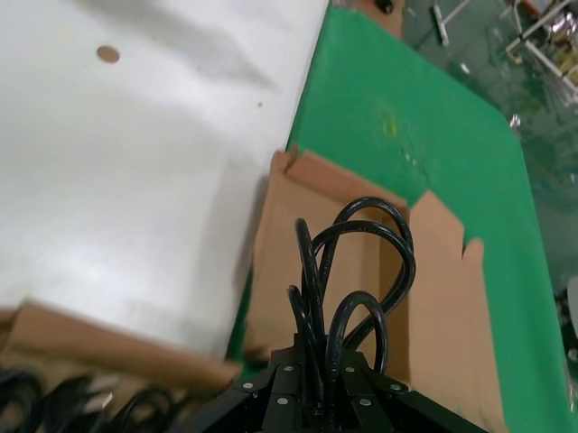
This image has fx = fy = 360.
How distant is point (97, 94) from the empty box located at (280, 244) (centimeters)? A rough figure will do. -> 28
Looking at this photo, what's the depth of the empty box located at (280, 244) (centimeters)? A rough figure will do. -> 43
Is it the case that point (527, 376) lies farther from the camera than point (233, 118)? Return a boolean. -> true
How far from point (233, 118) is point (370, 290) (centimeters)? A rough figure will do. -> 30
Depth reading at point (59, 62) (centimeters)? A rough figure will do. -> 40
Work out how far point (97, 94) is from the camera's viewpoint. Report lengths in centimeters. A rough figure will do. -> 41
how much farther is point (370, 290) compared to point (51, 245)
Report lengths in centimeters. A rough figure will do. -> 15
